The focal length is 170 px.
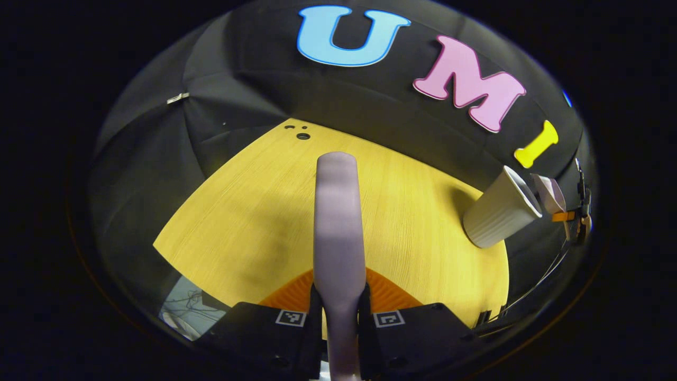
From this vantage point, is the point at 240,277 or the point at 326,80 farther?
the point at 326,80

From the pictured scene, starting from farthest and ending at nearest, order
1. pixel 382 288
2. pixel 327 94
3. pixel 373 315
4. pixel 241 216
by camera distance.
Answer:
pixel 327 94
pixel 241 216
pixel 382 288
pixel 373 315

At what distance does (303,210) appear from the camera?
391 mm

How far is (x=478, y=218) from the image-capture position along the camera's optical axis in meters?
0.384

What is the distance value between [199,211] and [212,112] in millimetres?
469

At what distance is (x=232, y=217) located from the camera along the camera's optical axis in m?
0.331

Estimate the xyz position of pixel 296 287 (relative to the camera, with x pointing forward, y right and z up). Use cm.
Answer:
(10.4, -3.1, -7.9)

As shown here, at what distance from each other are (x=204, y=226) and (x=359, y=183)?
441 millimetres

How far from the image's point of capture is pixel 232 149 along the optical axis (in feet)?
2.099

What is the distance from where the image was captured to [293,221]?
365 mm

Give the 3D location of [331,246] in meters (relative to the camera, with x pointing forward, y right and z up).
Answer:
(0.113, -0.004, -0.042)

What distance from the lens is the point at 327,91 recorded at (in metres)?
0.499

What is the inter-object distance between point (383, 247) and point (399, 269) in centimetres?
7.1

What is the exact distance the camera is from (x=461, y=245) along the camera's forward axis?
39.9 cm

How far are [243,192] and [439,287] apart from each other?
1.869ft

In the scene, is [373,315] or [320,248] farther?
[320,248]

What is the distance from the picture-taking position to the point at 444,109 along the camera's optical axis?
407 mm
